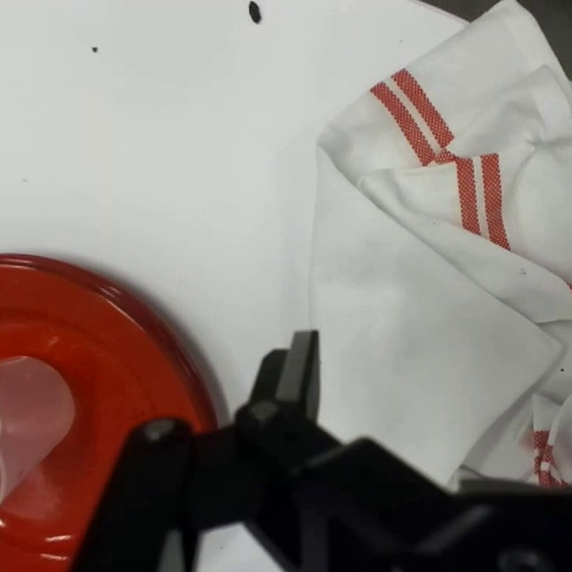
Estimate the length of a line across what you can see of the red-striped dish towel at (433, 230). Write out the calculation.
Physical size ≈ 20.5 cm
Edge pixels: (351, 104), (533, 382)
Size in pixels = √((533 − 351)² + (382 − 104)²) = 332 px
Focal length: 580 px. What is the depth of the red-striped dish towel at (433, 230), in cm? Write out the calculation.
Distance = focal length × physical size ÷ size in pixels = 580 × 20.5 ÷ 332 = 35.8 cm
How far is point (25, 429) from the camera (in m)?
0.344
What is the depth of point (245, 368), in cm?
40.2
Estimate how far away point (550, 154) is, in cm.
32.9
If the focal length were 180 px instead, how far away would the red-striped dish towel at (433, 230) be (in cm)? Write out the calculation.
Distance = focal length × physical size ÷ size in pixels = 180 × 20.5 ÷ 332 = 11.1 cm
